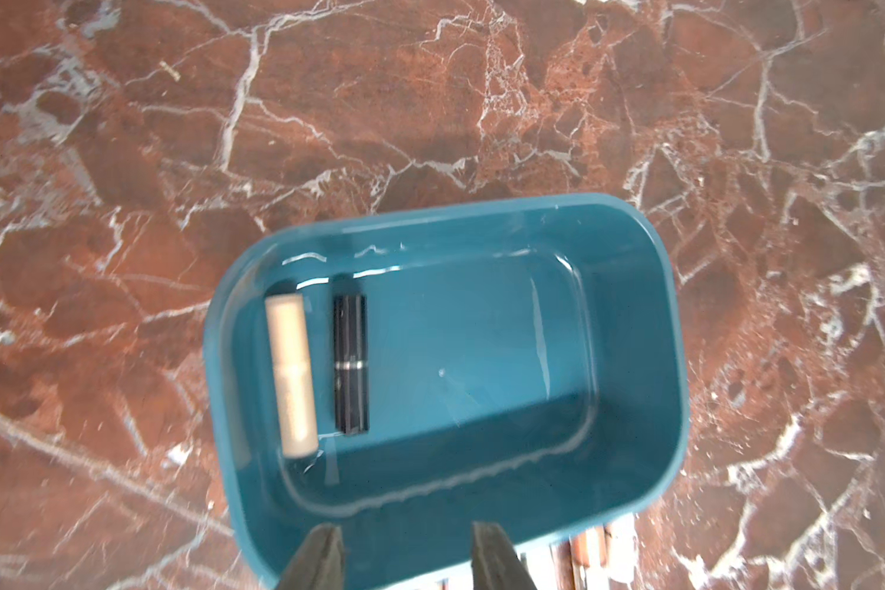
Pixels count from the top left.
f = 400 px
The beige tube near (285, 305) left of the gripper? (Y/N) Y.
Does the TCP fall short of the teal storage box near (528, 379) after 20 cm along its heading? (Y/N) N.
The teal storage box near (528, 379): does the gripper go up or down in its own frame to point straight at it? Move down.
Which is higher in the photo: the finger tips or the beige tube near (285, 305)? The beige tube near (285, 305) is higher in the photo.
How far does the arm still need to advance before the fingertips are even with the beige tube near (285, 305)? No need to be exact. Around 14 cm forward.
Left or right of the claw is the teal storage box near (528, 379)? Hmm, right.
